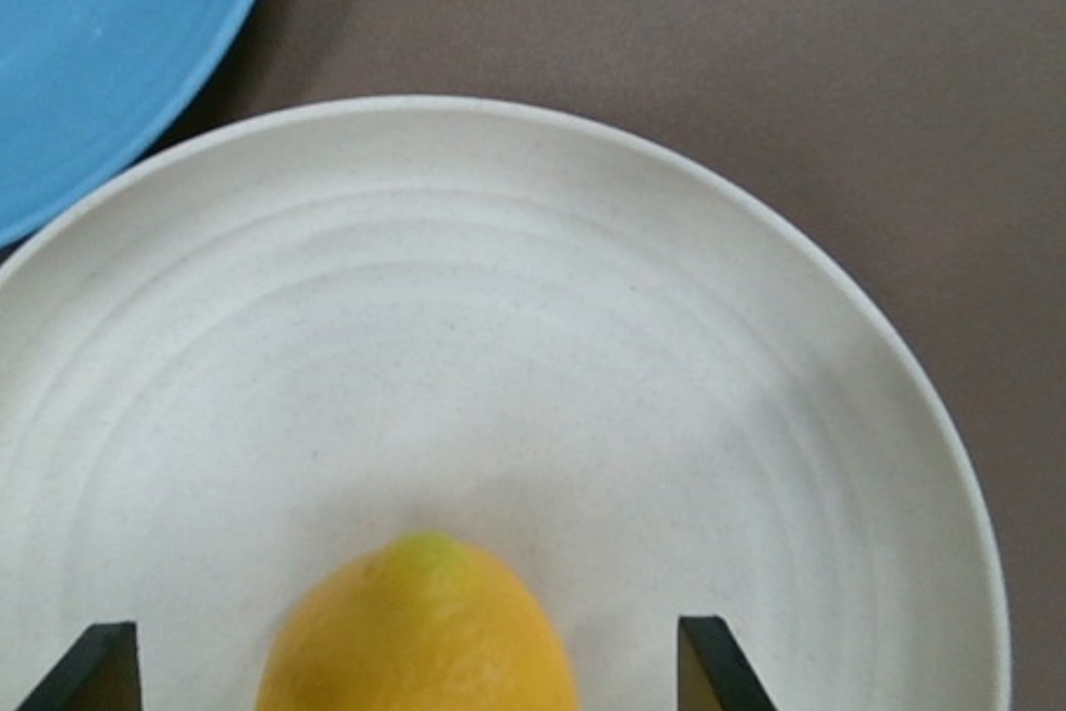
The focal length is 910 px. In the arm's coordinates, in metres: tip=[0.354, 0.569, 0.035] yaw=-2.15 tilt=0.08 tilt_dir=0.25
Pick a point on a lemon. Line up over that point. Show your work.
Lemon: pixel (420, 702)
Going straight down, the gripper lands at: (409, 634)
Error right in the image ~ 0.004 m
Error up in the image ~ -0.004 m
Image right, in the arm's axes = (cos(yaw), sin(yaw)) = (cos(-2.15), sin(-2.15)) = (-0.547, -0.837)
Image up, in the arm's axes = (-sin(yaw), cos(yaw)) = (0.837, -0.547)
Move = error right * image right + error up * image up = 0.004 * (-0.547, -0.837) + (-0.004) * (0.837, -0.547) = (-0.006, -0.001) m
Goal = tip + move = (0.354, 0.569) + (-0.006, -0.001) = (0.348, 0.568) m
Length of the move = sqrt((-0.006)**2 + (-0.001)**2) = 0.006 m
Lined up before moving (within 0.02 m)? 0.006 < 0.02, so yes
